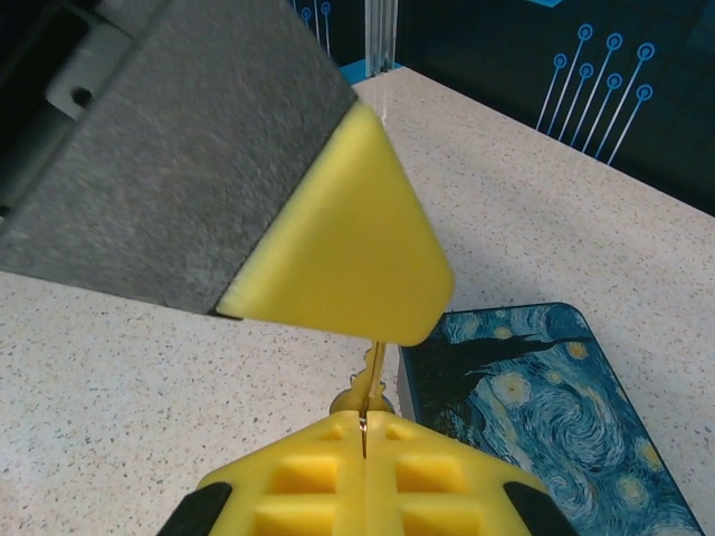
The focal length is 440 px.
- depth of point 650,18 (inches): 18
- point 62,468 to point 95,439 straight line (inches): 1
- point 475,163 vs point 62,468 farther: point 475,163
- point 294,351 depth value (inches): 15
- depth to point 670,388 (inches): 14
